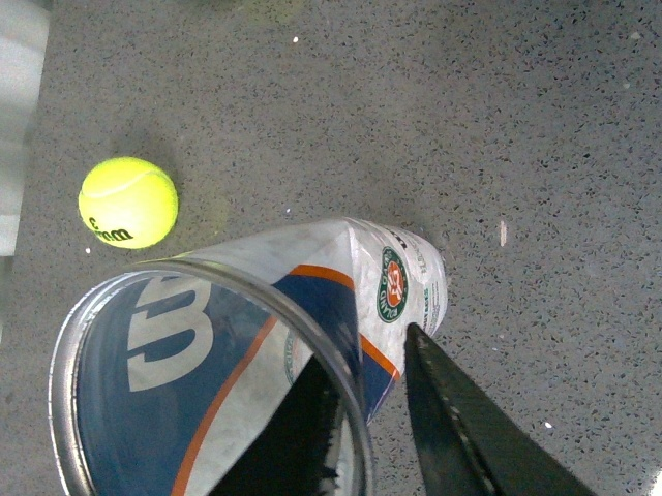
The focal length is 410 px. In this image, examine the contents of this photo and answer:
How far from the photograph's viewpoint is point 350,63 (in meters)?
0.284

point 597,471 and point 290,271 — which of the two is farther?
point 597,471

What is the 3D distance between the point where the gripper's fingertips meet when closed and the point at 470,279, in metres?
0.176

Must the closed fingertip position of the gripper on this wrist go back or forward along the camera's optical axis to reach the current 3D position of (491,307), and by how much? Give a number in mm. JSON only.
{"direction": "forward", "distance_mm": 153}

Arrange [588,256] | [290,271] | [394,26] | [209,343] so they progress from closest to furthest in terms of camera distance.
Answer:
1. [290,271]
2. [209,343]
3. [588,256]
4. [394,26]

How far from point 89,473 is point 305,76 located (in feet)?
0.891

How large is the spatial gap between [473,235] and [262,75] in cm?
19.2

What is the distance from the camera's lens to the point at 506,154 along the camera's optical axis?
25.0 centimetres

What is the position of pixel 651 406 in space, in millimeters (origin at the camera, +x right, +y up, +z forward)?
(179, -85, 228)

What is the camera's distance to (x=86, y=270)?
0.375 meters

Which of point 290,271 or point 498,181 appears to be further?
point 498,181

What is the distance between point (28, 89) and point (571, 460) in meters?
0.532

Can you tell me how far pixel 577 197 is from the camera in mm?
238

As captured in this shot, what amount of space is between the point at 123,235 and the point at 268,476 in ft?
0.906

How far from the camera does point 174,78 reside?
0.336 metres

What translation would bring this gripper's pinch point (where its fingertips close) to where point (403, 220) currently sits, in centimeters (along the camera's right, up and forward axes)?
(4.0, 4.4, 17.1)

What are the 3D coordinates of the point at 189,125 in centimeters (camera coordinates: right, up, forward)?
(-11.3, 10.4, 33.1)

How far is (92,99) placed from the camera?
1.210ft

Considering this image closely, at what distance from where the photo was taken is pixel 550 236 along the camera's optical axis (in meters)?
0.244

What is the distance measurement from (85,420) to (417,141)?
236 mm

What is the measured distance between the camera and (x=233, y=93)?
31.6cm

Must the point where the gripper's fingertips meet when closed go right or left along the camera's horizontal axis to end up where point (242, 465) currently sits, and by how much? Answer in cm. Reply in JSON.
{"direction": "left", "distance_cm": 2.1}

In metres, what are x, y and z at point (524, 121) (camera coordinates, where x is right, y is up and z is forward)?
(0.117, 0.080, 0.246)

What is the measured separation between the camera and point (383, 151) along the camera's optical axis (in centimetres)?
27.7

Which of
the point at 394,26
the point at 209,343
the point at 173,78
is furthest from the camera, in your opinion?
the point at 173,78

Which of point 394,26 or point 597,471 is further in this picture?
point 394,26
